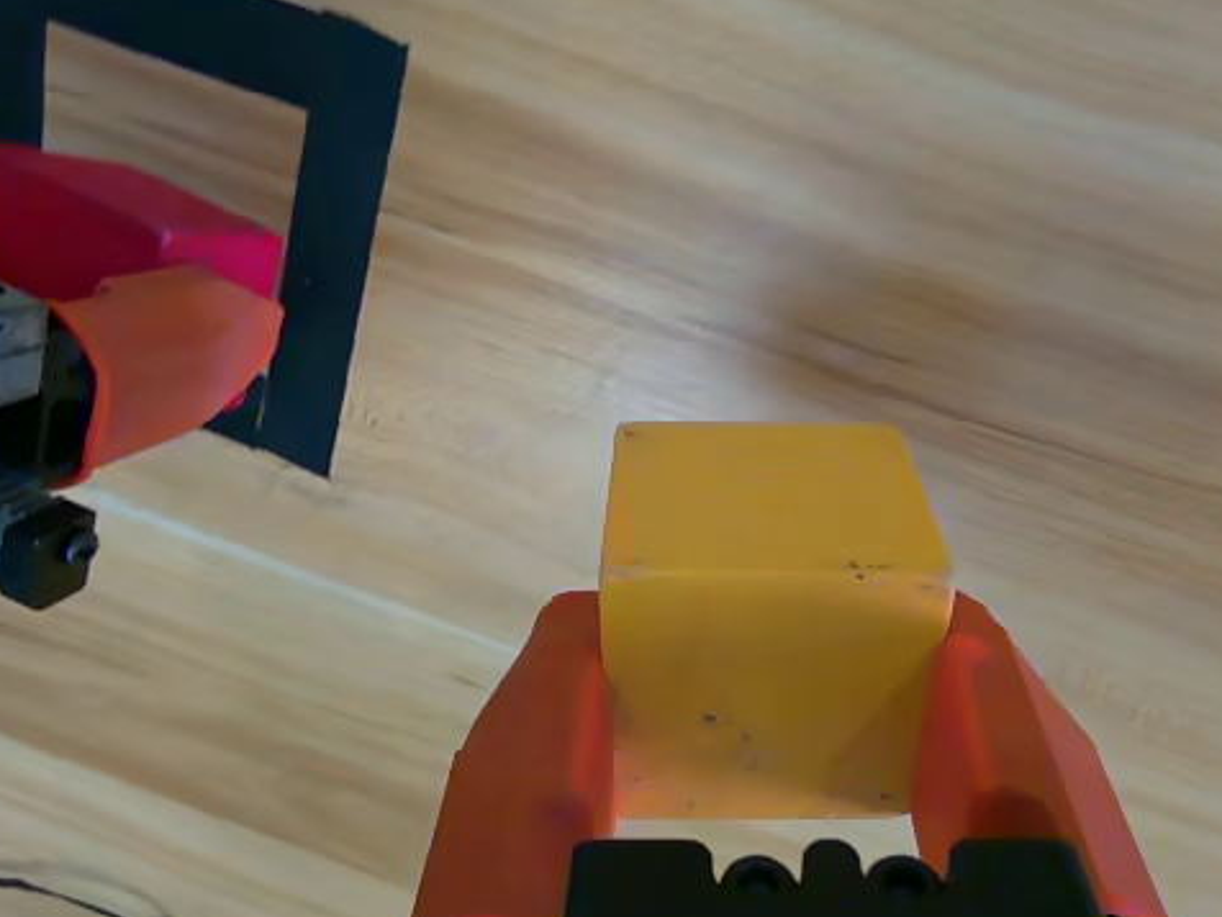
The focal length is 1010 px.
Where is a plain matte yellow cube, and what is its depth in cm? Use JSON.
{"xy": [776, 558], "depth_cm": 11.9}
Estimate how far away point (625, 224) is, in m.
0.218
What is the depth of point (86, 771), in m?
0.302
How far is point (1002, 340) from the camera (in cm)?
21.5
